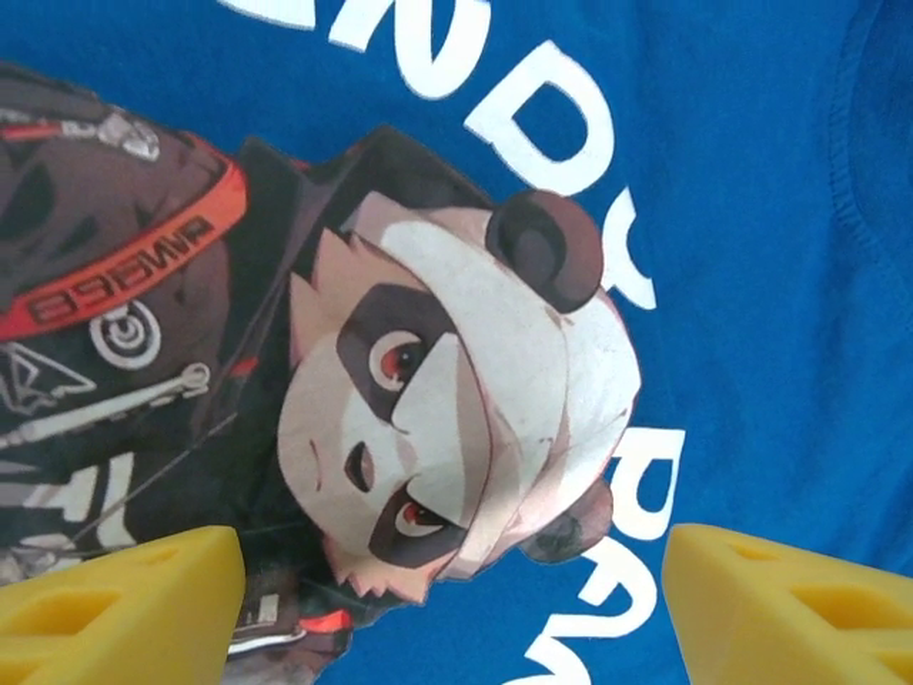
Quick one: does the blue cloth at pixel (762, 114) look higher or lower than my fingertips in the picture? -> higher
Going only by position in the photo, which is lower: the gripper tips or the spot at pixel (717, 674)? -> the spot at pixel (717, 674)
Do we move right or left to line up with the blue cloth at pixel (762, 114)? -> right
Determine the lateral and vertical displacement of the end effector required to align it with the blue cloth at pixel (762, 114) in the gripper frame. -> right 0.086 m, up 0.062 m
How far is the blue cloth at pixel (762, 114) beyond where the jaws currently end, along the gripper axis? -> about 0.097 m
